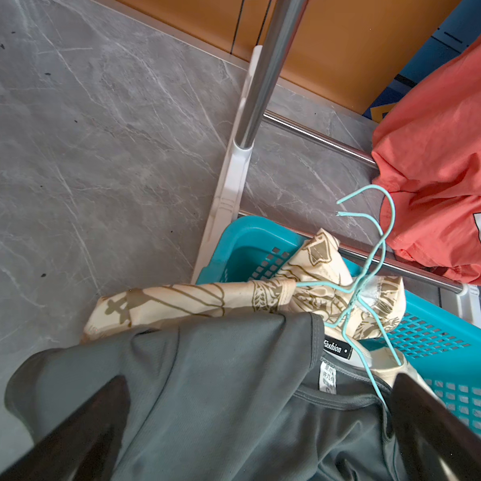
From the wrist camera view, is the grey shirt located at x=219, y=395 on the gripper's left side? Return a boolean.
True
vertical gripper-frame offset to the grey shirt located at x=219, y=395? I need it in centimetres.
8.8 cm down.
